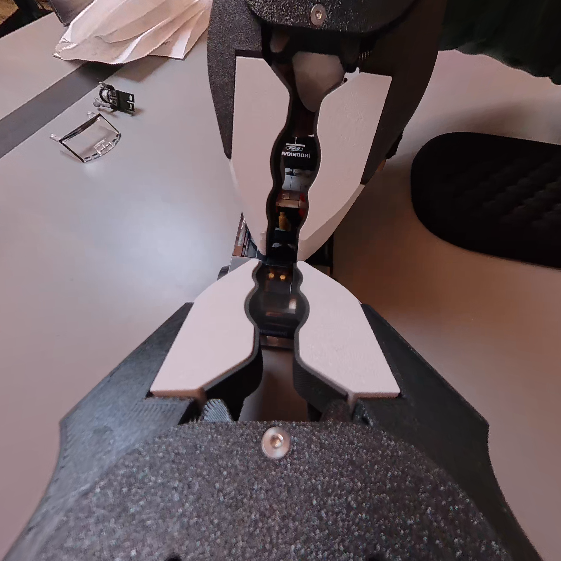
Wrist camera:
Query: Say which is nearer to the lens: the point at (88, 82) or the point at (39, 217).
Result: point at (39, 217)
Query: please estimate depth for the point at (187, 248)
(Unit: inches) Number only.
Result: 7.4
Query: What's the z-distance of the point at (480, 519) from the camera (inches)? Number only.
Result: 1.6
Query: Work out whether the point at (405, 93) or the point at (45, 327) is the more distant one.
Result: point at (45, 327)
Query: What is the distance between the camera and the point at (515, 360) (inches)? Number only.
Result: 6.1
